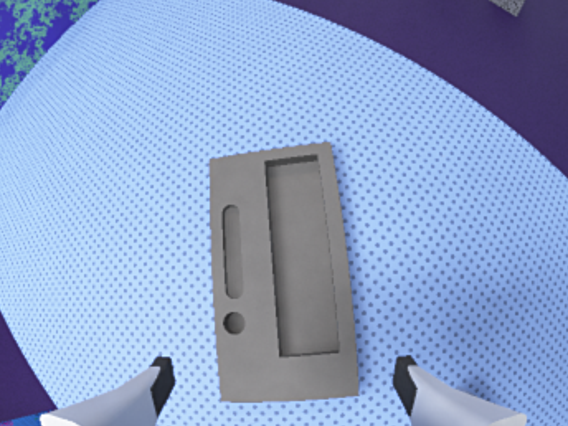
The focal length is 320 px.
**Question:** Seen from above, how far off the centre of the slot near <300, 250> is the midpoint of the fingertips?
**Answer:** ~2.8 inches

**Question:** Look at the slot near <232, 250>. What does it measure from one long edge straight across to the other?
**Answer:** ~0.6 inches

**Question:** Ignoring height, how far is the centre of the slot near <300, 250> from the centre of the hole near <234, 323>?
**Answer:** ~3.0 inches

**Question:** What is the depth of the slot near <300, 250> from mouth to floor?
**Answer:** ~0.5 inches

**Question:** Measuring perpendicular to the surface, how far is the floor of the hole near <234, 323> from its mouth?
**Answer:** ~0.5 inches

